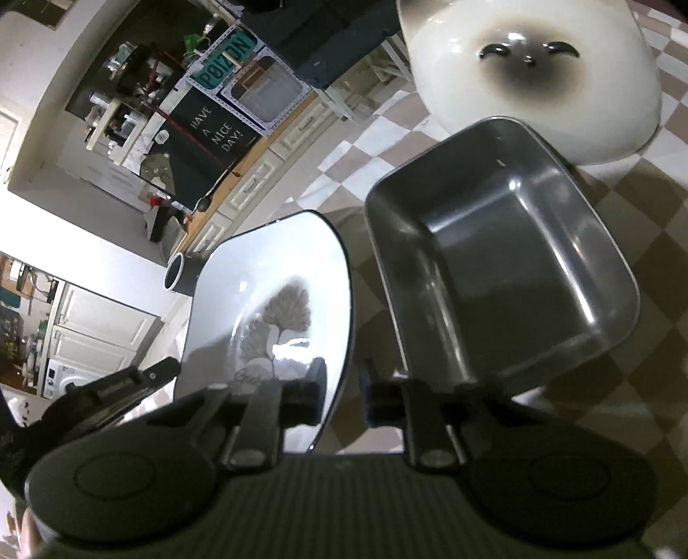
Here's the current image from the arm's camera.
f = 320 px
closest to cam between the point at (135,119) and the point at (489,82)?
Answer: point at (489,82)
Which lies at the greater depth: the steel rectangular tray at (503,249) or the point at (365,245)?
Answer: point at (365,245)
Say which is more distant from the camera: the point at (437,284) or the point at (110,269).
Answer: point at (110,269)
